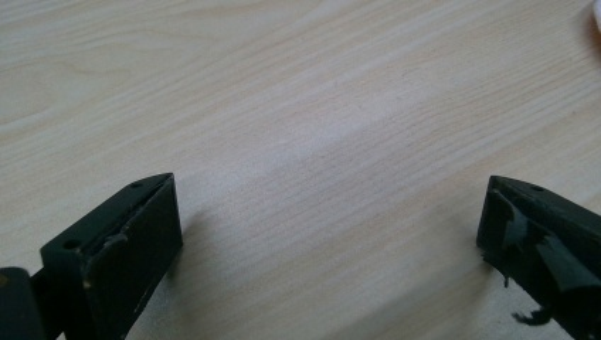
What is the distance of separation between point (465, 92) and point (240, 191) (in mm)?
97

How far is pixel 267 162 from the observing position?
110 mm

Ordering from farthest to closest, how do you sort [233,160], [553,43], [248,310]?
[553,43] > [233,160] > [248,310]

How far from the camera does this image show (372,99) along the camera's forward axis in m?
0.121

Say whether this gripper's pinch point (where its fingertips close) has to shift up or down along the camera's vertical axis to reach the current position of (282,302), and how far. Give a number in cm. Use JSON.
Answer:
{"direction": "down", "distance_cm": 3.2}

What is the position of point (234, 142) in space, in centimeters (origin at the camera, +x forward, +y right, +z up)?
(11.3, -2.4, 1.0)

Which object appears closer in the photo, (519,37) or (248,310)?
(248,310)

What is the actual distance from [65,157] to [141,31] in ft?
0.218

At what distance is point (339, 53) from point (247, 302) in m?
0.104

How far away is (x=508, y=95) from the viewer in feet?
0.399

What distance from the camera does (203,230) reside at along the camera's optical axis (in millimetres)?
99

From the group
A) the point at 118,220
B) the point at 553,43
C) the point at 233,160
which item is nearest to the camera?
the point at 118,220

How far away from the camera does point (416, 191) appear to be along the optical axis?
4.10 inches

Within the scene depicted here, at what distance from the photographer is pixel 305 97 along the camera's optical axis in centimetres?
12.2

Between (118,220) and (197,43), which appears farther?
(197,43)

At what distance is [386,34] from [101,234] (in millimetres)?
132

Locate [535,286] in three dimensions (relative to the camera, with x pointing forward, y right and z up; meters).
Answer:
(0.068, 0.053, -0.026)

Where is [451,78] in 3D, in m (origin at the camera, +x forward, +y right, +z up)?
(0.126, 0.063, 0.037)

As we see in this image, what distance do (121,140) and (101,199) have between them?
0.076ft

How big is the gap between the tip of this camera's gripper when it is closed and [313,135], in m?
0.020

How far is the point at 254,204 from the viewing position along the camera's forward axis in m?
0.103

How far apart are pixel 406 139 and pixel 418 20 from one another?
6.6cm

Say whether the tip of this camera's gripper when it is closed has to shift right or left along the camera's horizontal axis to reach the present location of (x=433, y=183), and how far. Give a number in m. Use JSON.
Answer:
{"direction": "right", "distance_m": 0.035}

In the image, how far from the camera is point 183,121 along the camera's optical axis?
11.8cm

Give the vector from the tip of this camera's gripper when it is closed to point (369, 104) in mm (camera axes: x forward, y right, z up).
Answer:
(8, 17, 32)

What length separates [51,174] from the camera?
108 millimetres

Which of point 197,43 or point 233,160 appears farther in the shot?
point 197,43
